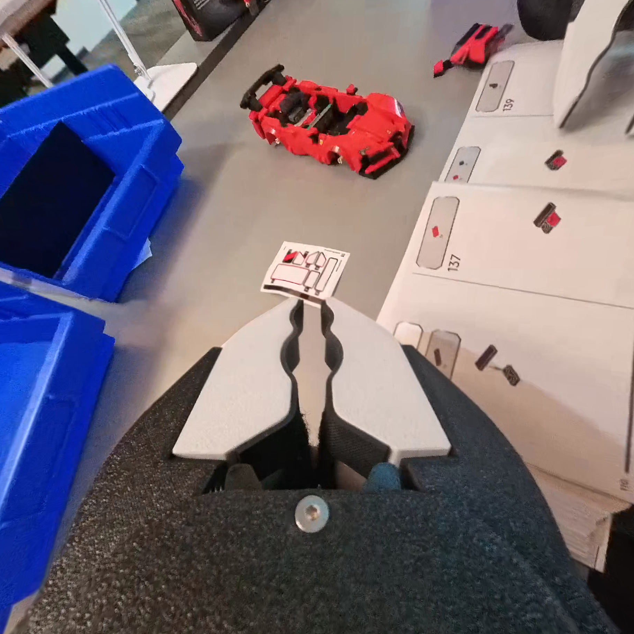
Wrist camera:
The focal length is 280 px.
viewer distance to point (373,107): 25.1 cm
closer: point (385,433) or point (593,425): Point (385,433)
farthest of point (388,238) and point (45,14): Point (45,14)
